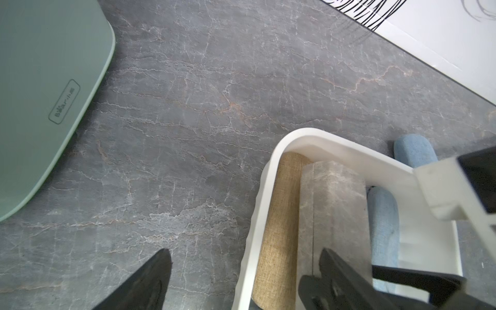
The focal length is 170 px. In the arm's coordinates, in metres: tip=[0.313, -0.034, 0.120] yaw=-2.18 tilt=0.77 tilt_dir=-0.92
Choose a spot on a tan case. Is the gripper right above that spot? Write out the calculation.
Tan case: at (278, 227)
Where the gripper would land: (217, 228)
Offset right in the picture ≈ 0.059 m
Offset up in the picture ≈ 0.003 m
Picture right, in the arm's axes = (cos(yaw), sin(yaw)) = (cos(-2.18), sin(-2.18)) = (-0.572, -0.820)
Picture up, in the arm's axes = (-sin(yaw), cos(yaw)) = (0.820, -0.572)
Move = offset right × picture right + offset up × picture up = 0.059 × (-0.572, -0.820) + 0.003 × (0.820, -0.572) = (-0.031, -0.050) m
New position = tip + move = (0.313, -0.034) + (-0.031, -0.050) = (0.282, -0.084) m
Distance to move = √((-0.031)² + (-0.050)²) = 0.059 m
Lined up (within 0.02 m)? 0.059 ≥ 0.02, so no
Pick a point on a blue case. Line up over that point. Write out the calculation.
Blue case: at (384, 227)
Where the gripper would land: (217, 228)
Offset right in the picture ≈ 0.205 m
Offset up in the picture ≈ -0.002 m
Picture right, in the arm's axes = (cos(yaw), sin(yaw)) = (cos(-2.18), sin(-2.18)) = (-0.572, -0.820)
Picture up, in the arm's axes = (-sin(yaw), cos(yaw)) = (0.820, -0.572)
Move = offset right × picture right + offset up × picture up = 0.205 × (-0.572, -0.820) + (-0.002) × (0.820, -0.572) = (-0.119, -0.167) m
New position = tip + move = (0.313, -0.034) + (-0.119, -0.167) = (0.194, -0.201) m
Distance to move = √((-0.119)² + (-0.167)²) = 0.205 m
Lined up before moving (within 0.02 m)? 0.205 ≥ 0.02, so no
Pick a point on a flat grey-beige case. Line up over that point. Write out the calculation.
Flat grey-beige case: at (336, 203)
Where the gripper would land: (217, 228)
Offset right in the picture ≈ 0.089 m
Offset up in the picture ≈ 0.025 m
Picture right, in the arm's axes = (cos(yaw), sin(yaw)) = (cos(-2.18), sin(-2.18)) = (-0.572, -0.820)
Picture up, in the arm's axes = (-sin(yaw), cos(yaw)) = (0.820, -0.572)
Move = offset right × picture right + offset up × picture up = 0.089 × (-0.572, -0.820) + 0.025 × (0.820, -0.572) = (-0.030, -0.087) m
New position = tip + move = (0.313, -0.034) + (-0.030, -0.087) = (0.283, -0.121) m
Distance to move = √((-0.030)² + (-0.087)²) = 0.092 m
Lined up before moving (within 0.02 m)? 0.092 ≥ 0.02, so no
